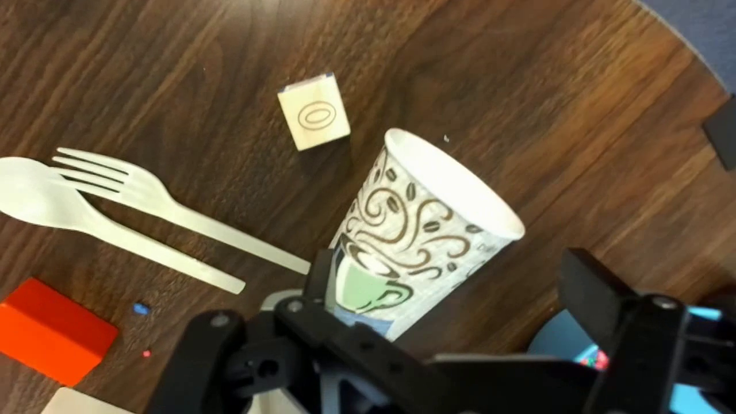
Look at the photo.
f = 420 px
How far is the red block located at <57, 330> from where the picture was taken?
Options: 242 millimetres | 120 millimetres | 59 millimetres
242 millimetres
Distance of pixel <234, 154> from the lens?
Options: 405 millimetres | 673 millimetres | 244 millimetres
244 millimetres
Work out how far pixel <96, 255> is from the camera's viewpoint.
Options: 180 millimetres | 90 millimetres | 127 millimetres | 255 millimetres
255 millimetres
How far from the red block located at <57, 330> is pixel <552, 99>?
Options: 78 millimetres | 323 millimetres | 159 millimetres
323 millimetres
distance from camera to pixel <46, 325>?
Options: 496 millimetres | 240 millimetres
240 millimetres
So how far away from us is pixel <666, 108> in this picture?
Options: 135 millimetres | 271 millimetres
271 millimetres
